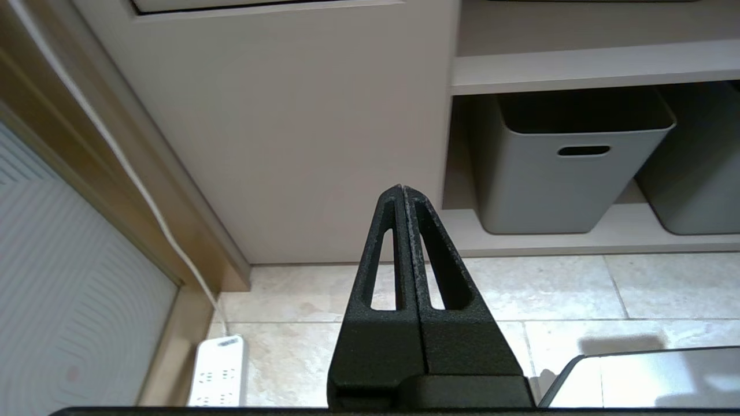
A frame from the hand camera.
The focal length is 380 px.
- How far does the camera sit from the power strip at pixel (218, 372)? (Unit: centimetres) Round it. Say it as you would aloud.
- Seventy-three centimetres.
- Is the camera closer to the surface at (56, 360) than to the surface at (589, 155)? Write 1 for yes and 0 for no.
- 1
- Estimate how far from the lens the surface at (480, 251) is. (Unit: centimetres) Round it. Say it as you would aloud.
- Eighty-three centimetres.
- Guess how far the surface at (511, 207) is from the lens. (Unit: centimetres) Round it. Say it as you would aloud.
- Seventy-four centimetres.
